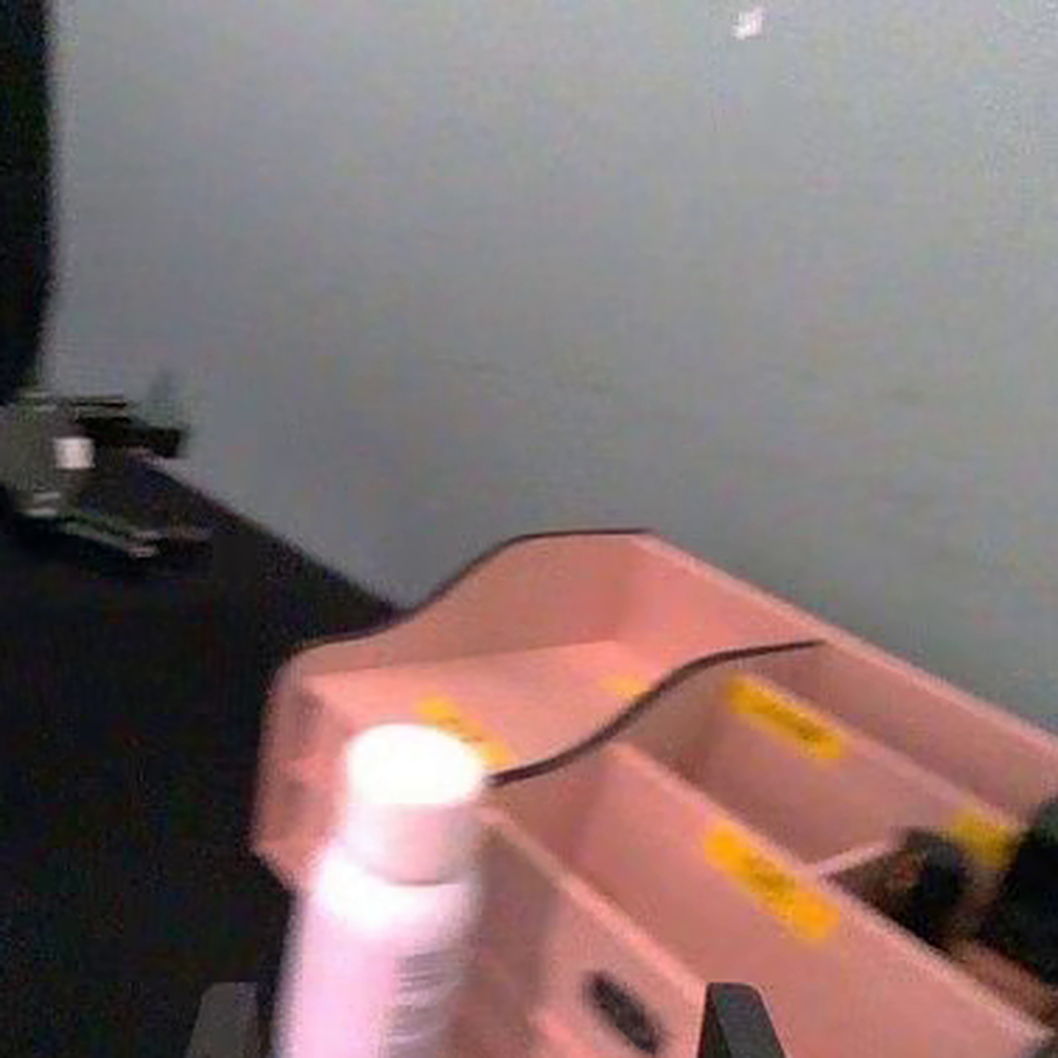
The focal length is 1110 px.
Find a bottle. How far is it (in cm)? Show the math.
Pixel: (384, 922)
Opposite edges: (287, 962), (453, 1001)
Apparent size = √((453 - 287)² + (1001 - 962)²) = 171 px
Real size ≈ 4.3 cm
Depth = focal length · real size / apparent size = 1110 · 4.3 / 171 = 27.9 cm
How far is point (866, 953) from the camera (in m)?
0.310
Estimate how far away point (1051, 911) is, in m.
0.290
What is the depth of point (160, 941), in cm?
40.3
